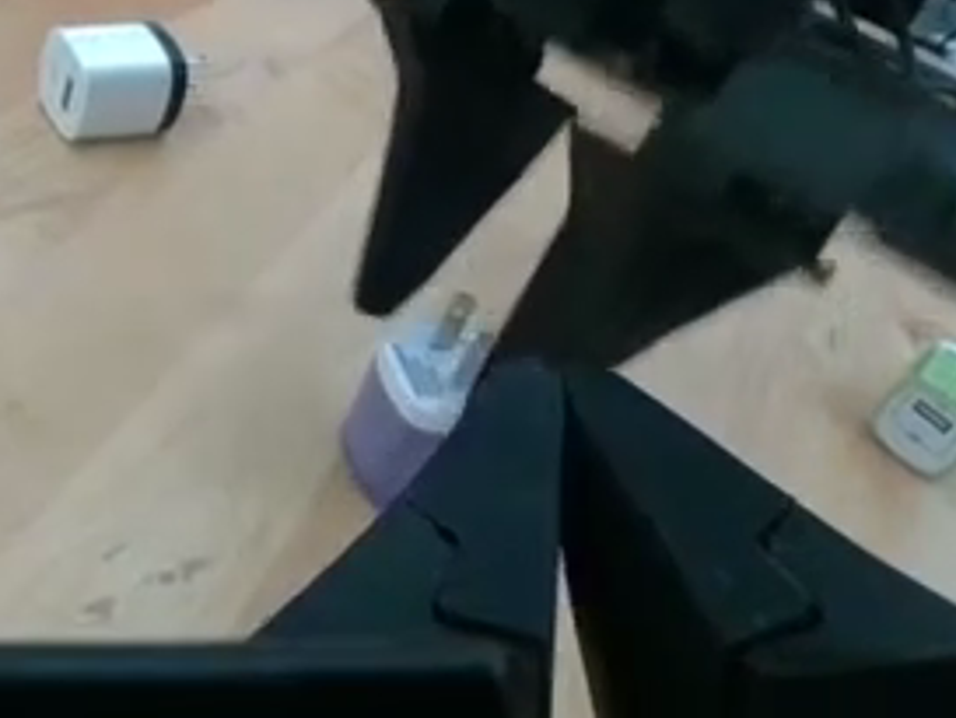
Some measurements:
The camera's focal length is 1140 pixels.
Q: Width across the white plug adapter located at <113, 64>, please. I need it in inches.
A: 1.7
Q: From the camera, how far is the white plug adapter located at <113, 64>? I need it in inches.
A: 12.9
